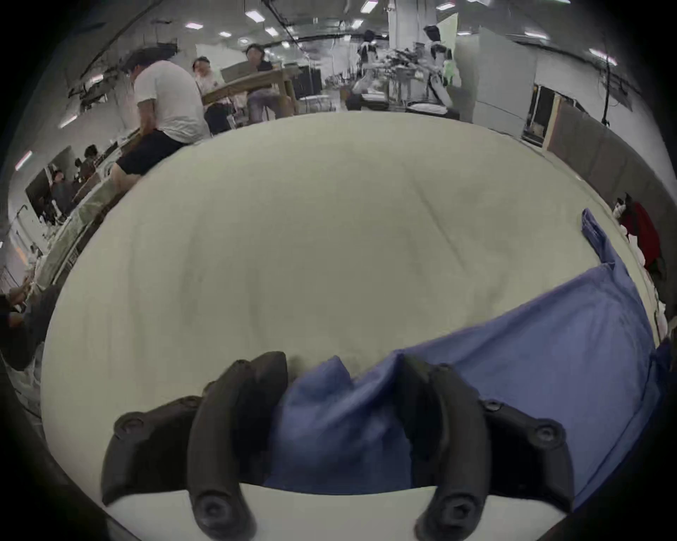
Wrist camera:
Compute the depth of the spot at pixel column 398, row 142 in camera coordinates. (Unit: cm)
The camera is 31.2 centimetres from the spot at pixel column 398, row 142.
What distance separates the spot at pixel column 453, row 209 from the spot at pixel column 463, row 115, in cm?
I'd say 333.7 centimetres.
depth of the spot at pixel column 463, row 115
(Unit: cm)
Close to 198.7 centimetres.
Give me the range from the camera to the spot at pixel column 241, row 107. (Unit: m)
1.500 metres, roughly.
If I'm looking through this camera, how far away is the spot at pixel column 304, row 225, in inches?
Close to 6.8 inches.
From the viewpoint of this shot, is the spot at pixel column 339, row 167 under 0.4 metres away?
Yes.
